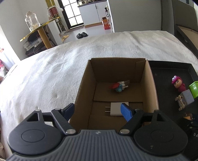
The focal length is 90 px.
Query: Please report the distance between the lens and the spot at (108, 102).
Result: 246 millimetres
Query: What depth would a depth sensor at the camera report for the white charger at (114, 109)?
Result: 213 millimetres
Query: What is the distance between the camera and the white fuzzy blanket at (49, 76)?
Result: 409 millimetres
